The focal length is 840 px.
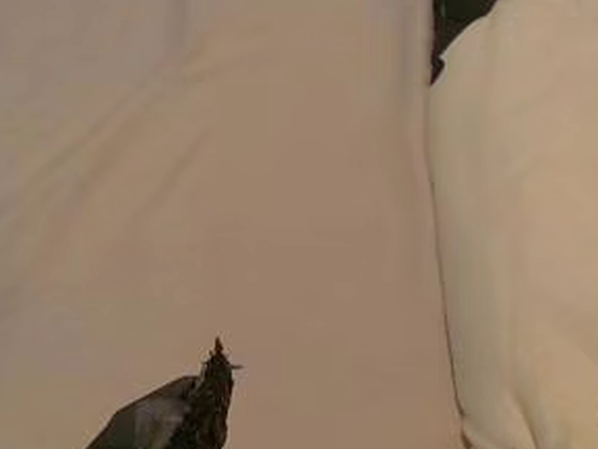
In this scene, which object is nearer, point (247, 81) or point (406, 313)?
point (406, 313)

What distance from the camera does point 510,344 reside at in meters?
0.384

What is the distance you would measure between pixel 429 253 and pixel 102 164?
21.7 centimetres

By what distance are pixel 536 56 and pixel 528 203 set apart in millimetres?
108

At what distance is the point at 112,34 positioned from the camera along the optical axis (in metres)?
0.611

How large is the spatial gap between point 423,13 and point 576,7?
0.103 meters

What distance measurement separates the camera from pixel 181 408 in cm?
9.1

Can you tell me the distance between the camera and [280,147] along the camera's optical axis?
1.714 ft

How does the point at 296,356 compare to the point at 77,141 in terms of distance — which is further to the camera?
the point at 77,141

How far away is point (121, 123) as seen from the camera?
1.825ft

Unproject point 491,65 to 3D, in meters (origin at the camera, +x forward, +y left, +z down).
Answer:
(0.497, -0.114, -0.093)

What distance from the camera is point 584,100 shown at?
460mm

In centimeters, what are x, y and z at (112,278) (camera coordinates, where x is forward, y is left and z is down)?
(48.5, 10.6, 3.1)

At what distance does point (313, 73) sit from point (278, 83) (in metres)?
0.024

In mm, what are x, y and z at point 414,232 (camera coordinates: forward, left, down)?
(466, -65, 5)

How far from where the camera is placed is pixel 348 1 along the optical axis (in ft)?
1.937

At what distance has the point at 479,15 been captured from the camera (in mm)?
527

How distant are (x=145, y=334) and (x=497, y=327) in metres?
0.192

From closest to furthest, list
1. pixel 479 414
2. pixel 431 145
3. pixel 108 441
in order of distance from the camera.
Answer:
pixel 108 441 → pixel 479 414 → pixel 431 145

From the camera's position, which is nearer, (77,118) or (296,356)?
(296,356)

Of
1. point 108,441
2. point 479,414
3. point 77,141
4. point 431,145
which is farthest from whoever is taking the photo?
point 77,141

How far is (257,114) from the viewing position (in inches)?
21.36

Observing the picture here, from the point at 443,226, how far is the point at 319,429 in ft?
0.420
